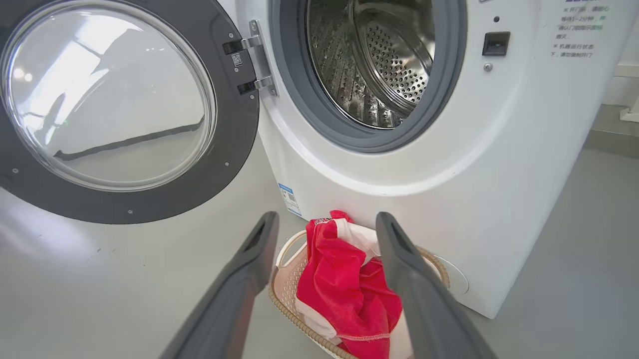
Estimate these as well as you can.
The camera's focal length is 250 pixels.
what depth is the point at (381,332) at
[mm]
about 385 mm

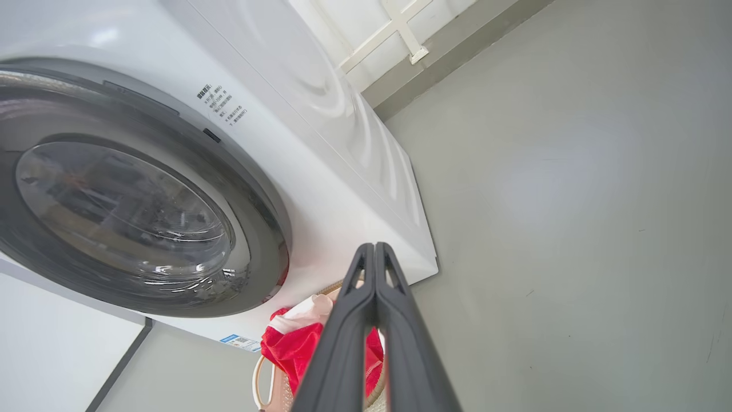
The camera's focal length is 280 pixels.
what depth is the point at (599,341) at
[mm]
about 348 mm

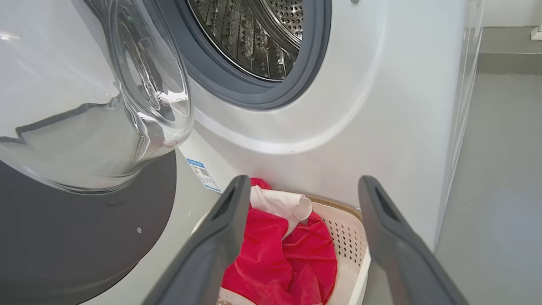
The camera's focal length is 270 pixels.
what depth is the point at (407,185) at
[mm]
about 352 mm

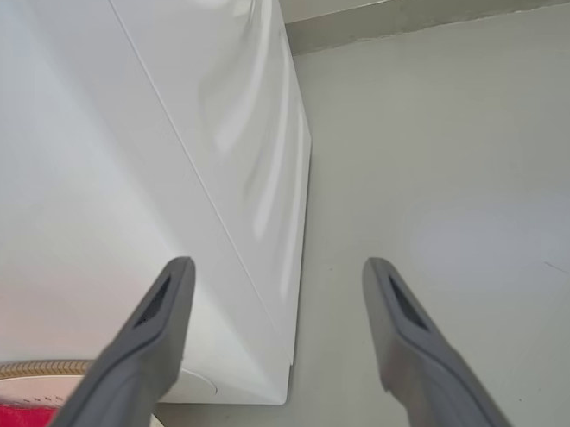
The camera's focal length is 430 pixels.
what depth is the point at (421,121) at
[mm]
about 693 mm

